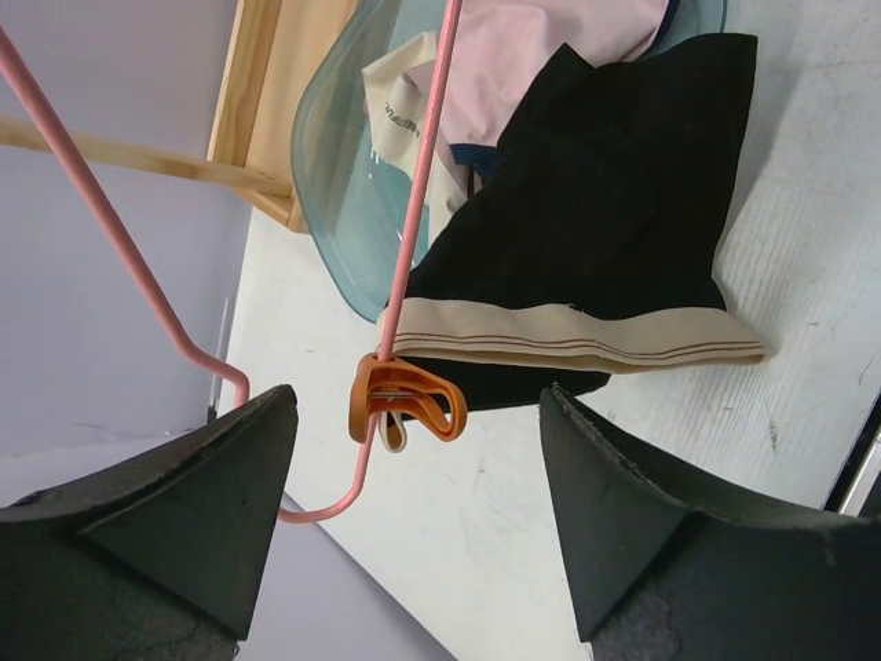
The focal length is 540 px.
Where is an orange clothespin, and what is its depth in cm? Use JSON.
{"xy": [393, 386], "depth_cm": 18.0}
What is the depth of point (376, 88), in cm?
49.4
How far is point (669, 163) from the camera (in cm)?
30.2
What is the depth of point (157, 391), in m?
0.774
